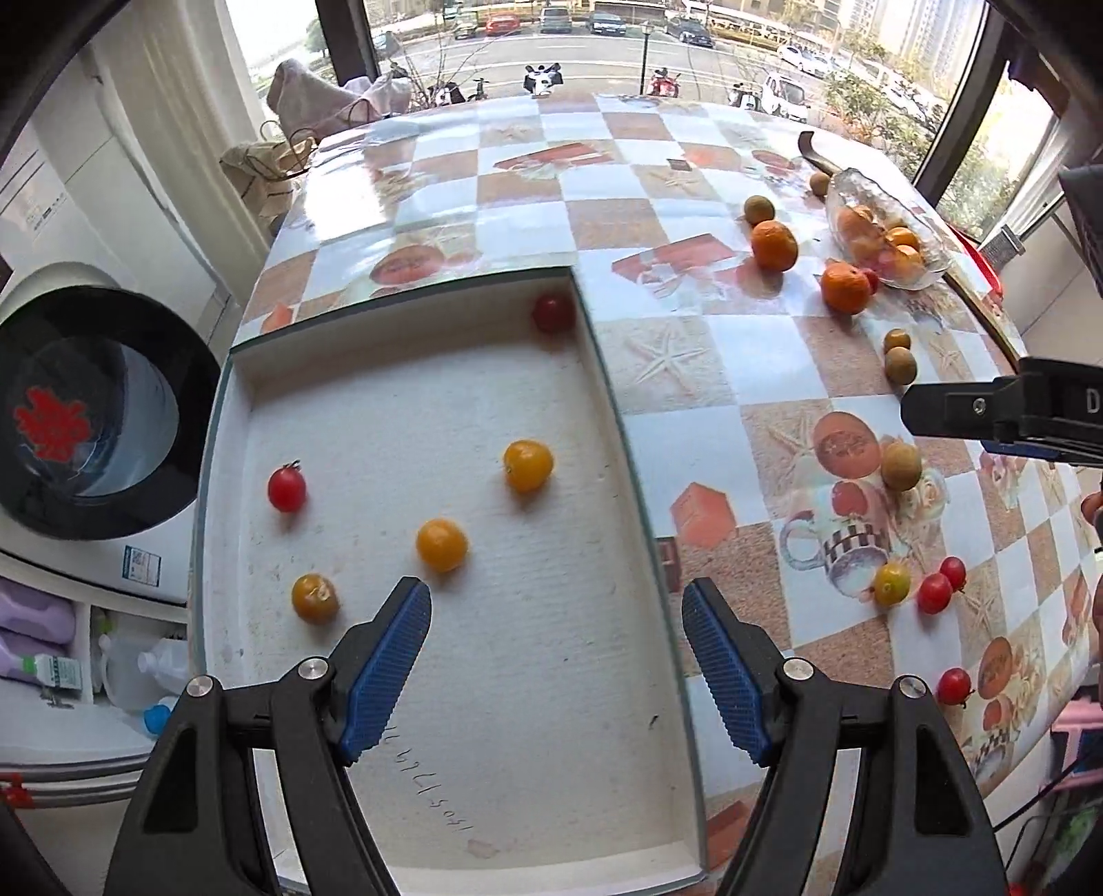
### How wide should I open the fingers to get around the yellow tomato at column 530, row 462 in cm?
2 cm

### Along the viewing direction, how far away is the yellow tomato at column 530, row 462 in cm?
18 cm

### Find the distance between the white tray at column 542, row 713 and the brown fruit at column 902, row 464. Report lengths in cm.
22 cm

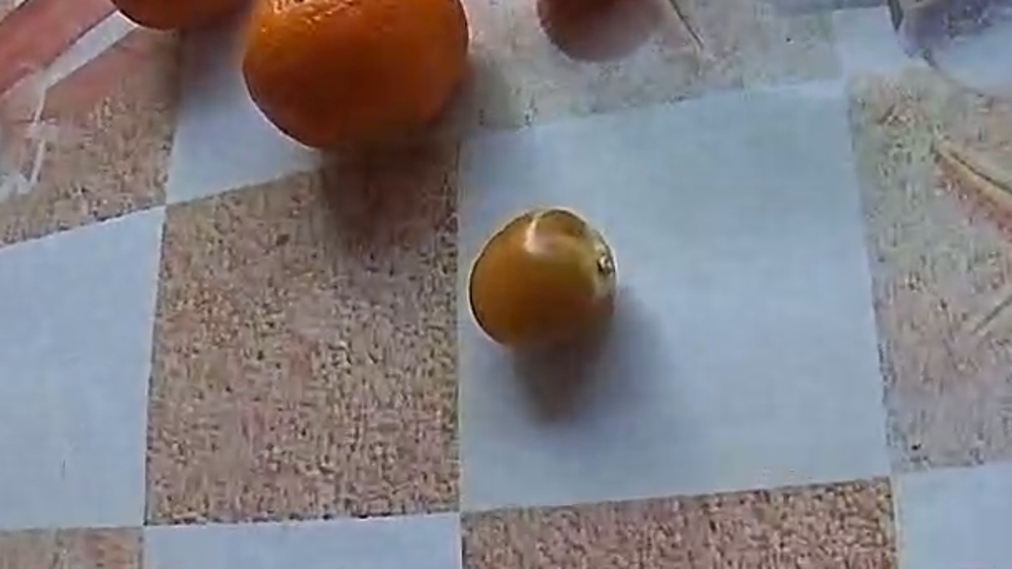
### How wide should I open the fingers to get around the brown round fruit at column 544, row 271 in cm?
2 cm

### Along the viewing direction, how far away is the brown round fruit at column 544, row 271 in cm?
14 cm

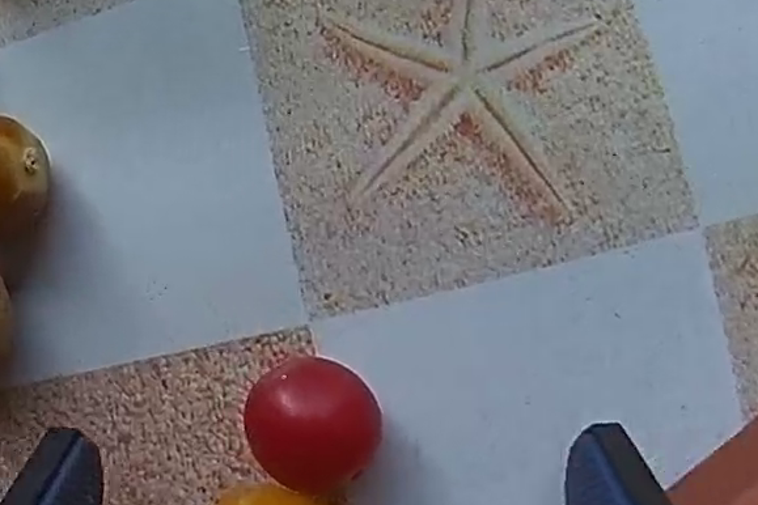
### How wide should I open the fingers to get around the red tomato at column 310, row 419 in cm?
2 cm

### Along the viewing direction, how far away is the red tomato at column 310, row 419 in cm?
11 cm

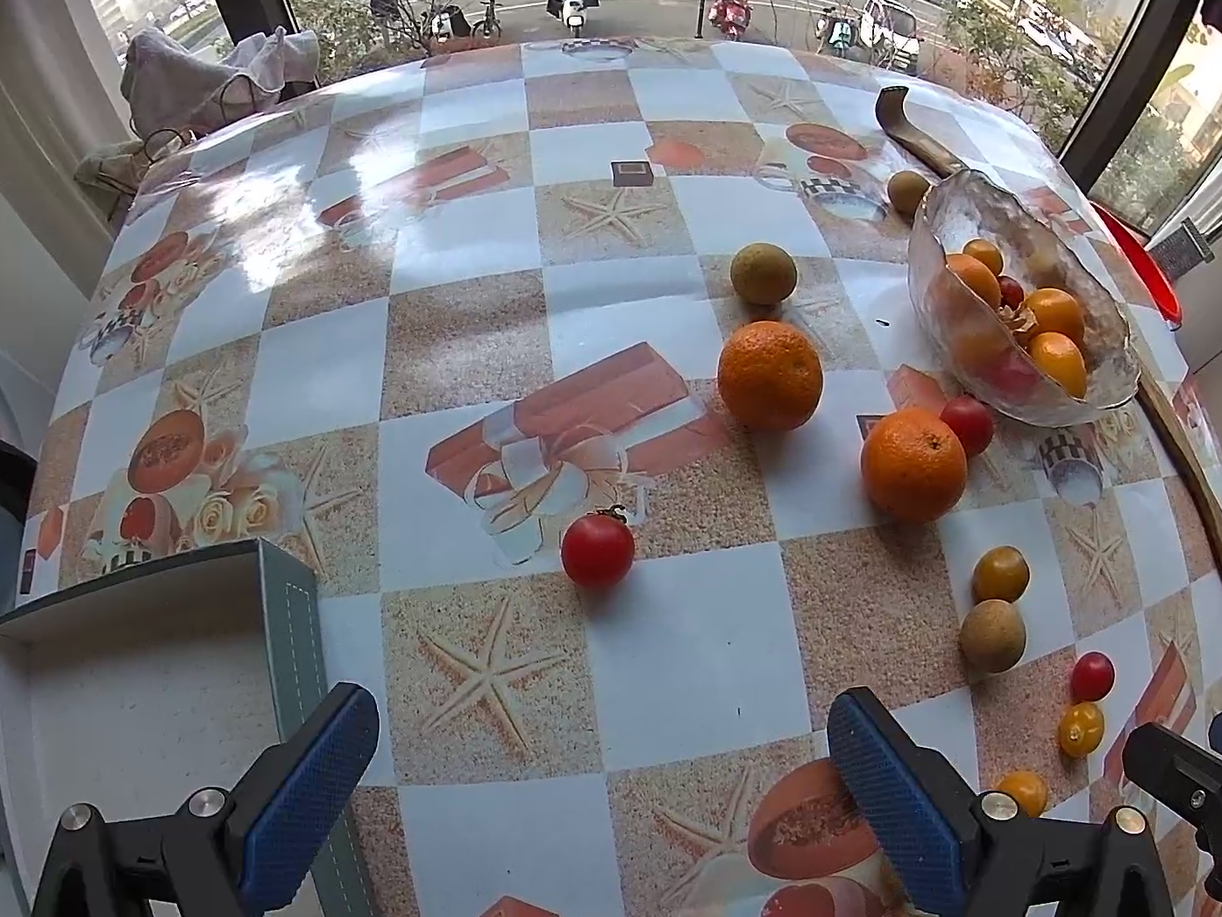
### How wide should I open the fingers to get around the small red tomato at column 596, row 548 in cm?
2 cm

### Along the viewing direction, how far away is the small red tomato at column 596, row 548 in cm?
15 cm

